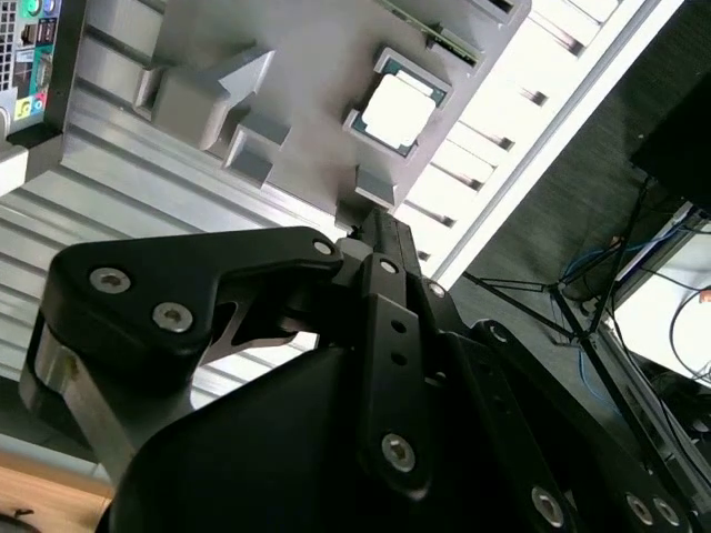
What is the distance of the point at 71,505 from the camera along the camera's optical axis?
0.845m

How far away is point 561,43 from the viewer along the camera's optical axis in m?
0.309

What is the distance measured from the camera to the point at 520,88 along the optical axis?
326 mm

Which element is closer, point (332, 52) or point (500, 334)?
point (500, 334)

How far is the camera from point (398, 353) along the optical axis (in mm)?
84

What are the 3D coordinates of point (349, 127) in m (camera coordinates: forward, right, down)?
(0.326, -0.003, -0.101)

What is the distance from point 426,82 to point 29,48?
261 millimetres

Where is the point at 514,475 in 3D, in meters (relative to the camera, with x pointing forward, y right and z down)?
(0.067, 0.025, 0.033)

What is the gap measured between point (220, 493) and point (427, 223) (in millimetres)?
350

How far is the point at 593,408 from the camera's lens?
1.701 m

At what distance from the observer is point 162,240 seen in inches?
3.45

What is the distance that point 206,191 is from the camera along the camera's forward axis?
378 millimetres

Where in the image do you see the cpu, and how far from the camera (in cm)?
(399, 109), 31.5 cm

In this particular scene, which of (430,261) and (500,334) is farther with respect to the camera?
(430,261)

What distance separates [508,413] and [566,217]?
4.452 ft

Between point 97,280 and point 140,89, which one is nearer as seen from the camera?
point 97,280

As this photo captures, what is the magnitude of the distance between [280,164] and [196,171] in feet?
0.242

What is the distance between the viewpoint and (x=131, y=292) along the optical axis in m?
0.073
